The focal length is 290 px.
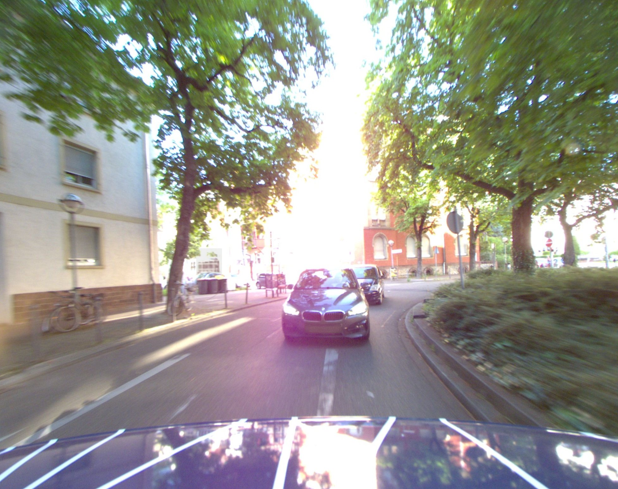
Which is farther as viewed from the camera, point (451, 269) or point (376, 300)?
point (451, 269)

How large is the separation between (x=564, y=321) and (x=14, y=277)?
44.3 ft

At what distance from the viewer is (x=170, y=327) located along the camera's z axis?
27.0ft

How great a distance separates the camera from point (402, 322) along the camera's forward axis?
835 centimetres

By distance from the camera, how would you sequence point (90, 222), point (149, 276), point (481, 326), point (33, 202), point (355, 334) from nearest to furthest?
1. point (481, 326)
2. point (355, 334)
3. point (33, 202)
4. point (90, 222)
5. point (149, 276)

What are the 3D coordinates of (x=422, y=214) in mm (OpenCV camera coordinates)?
(9885, -2534, 26122)

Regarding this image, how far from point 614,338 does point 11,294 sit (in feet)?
46.4

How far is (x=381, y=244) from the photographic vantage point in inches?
1192

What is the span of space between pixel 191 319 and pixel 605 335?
959cm

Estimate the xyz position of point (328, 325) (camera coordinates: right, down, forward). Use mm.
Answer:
(373, 1544, 5377)

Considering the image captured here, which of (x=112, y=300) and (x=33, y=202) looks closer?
(x=33, y=202)

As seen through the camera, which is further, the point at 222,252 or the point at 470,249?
the point at 222,252

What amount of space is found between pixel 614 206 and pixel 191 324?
21.1m

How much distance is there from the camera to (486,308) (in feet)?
15.3

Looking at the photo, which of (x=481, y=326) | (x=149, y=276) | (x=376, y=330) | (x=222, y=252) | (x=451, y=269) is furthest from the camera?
(x=222, y=252)

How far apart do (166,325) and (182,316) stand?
137 centimetres

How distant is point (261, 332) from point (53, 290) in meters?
7.89

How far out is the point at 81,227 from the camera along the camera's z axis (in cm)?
1060

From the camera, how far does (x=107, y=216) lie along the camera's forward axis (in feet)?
38.0

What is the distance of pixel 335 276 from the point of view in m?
7.10

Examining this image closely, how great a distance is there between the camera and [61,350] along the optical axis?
19.6 ft

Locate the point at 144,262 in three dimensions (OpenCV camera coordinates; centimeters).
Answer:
(-762, 83, 1297)

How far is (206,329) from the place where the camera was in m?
8.12
